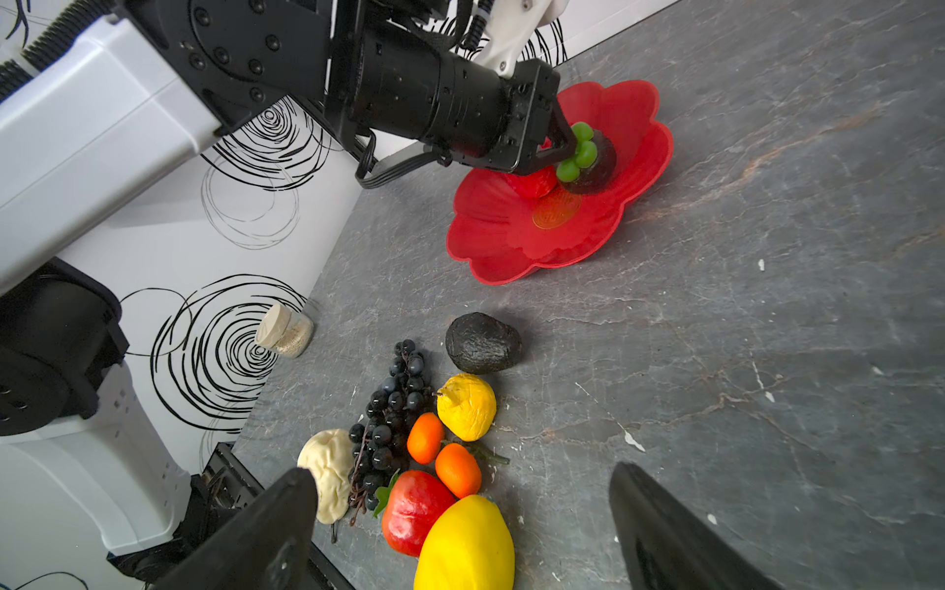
[request] What gripper opening do I need for the avocado located at (484, 342)?
[reply] 0.071 metres.
[request] Which has the lower depth value, the avocado located at (484, 342) or the red flower-shaped fruit bowl?
[reply] The avocado.
[request] Could you estimate how far the red apple located at (421, 498) is from the camera?
[reply] 0.274 metres.
